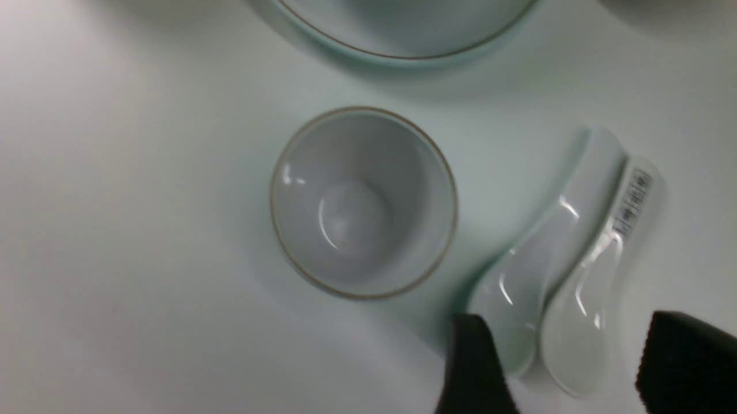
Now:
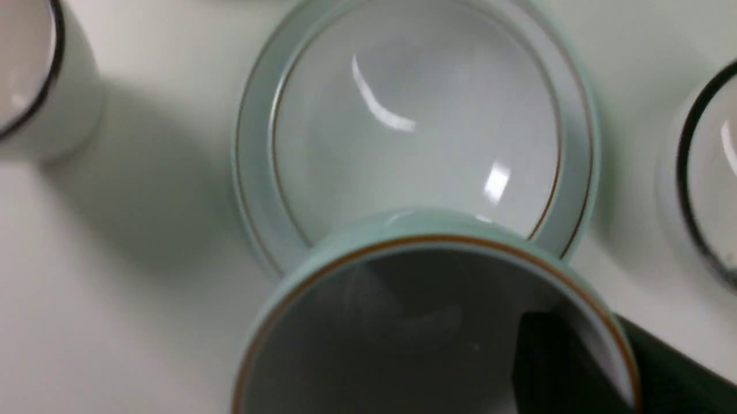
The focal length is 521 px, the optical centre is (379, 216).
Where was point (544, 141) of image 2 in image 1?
out of view
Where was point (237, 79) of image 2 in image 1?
out of view
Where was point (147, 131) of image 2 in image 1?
out of view
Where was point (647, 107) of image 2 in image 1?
out of view
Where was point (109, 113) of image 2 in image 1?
out of view
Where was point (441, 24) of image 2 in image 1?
out of view
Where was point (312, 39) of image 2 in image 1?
out of view
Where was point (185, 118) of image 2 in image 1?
out of view
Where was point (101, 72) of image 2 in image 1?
out of view
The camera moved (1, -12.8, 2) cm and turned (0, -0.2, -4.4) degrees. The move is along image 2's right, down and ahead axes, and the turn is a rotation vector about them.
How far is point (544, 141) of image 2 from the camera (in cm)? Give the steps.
In image 1: out of view, so can't triangulate
Depth ≈ 27.1 cm
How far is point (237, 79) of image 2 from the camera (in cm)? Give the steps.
In image 1: out of view, so can't triangulate
Depth ≈ 26.9 cm
